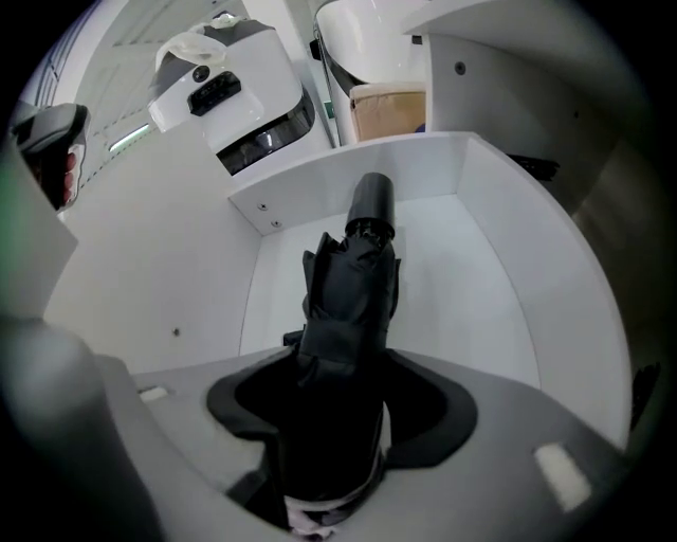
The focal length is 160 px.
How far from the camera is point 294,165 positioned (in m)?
0.150

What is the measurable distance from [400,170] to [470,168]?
0.264 ft

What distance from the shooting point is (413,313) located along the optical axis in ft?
0.442

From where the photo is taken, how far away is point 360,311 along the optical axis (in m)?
0.090

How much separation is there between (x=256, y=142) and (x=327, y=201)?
479 millimetres

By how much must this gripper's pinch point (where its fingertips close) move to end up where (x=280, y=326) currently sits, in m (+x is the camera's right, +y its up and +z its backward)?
(-0.058, -0.009, -0.058)

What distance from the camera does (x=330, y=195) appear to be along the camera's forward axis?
18.2 cm

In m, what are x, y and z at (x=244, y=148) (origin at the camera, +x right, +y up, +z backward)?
(-0.316, 0.404, -0.410)

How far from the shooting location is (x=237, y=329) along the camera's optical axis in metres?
0.168

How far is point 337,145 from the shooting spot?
2.009ft

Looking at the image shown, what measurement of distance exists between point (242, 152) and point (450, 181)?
602 millimetres

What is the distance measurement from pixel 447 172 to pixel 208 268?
11.66 inches

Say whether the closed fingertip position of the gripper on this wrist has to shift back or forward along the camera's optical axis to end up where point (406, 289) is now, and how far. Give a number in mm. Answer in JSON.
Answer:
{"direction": "forward", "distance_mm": 40}

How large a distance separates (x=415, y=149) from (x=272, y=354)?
22.3 centimetres

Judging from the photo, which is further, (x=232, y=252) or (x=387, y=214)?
(x=232, y=252)

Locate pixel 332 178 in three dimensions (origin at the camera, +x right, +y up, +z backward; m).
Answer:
(-0.008, 0.102, -0.164)

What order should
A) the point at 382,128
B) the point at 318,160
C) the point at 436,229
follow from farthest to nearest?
the point at 382,128 > the point at 436,229 > the point at 318,160

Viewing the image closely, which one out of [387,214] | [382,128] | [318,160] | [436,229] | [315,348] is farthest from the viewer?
[382,128]

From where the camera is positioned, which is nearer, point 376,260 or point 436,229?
point 376,260

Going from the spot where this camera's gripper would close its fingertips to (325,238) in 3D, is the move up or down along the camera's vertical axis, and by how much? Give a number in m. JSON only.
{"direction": "up", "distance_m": 0.074}

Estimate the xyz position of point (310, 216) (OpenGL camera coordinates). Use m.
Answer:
(-0.040, 0.072, -0.208)

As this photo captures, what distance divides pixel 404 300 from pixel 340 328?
8.1cm

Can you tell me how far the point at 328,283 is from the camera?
98 millimetres

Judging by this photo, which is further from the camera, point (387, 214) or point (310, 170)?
point (310, 170)

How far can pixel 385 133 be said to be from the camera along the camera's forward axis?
0.226 m

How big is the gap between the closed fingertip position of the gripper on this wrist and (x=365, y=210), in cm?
9.9

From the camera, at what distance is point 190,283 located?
12.3 cm
